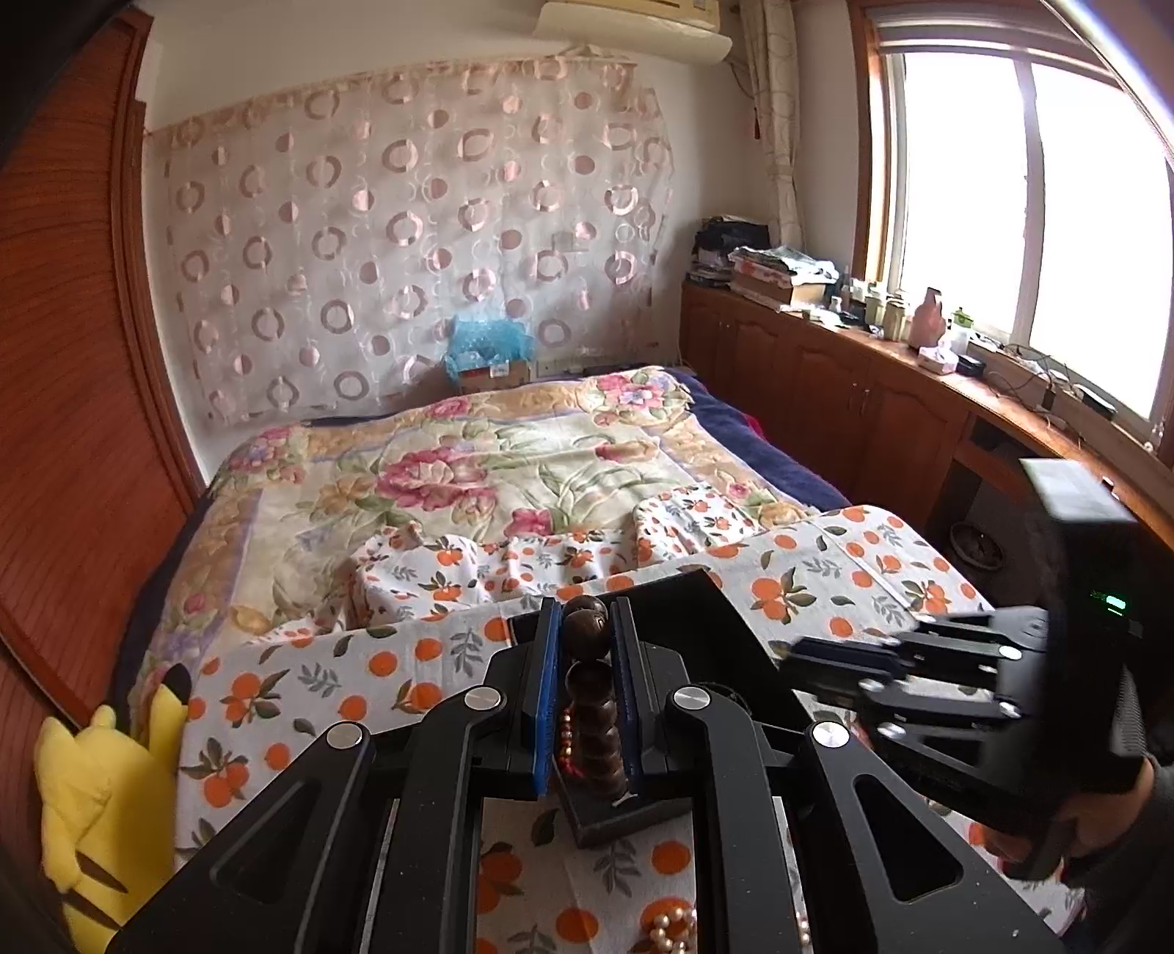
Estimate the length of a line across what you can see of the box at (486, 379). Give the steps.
Actual size ~ 30.2 cm
Endpoints: (458, 385), (530, 370)
Apparent size = sqrt((530 - 458)**2 + (385 - 370)**2) = 74 px
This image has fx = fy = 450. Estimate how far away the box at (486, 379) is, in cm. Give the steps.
Depth = focal length * actual size / apparent size = 450 * 30.2 / 74 = 183.6 cm
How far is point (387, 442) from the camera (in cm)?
112.7
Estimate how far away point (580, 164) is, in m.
1.55
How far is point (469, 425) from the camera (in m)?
1.20
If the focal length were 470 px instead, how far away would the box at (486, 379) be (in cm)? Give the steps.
Depth = focal length * actual size / apparent size = 470 * 30.2 / 74 = 191.8 cm
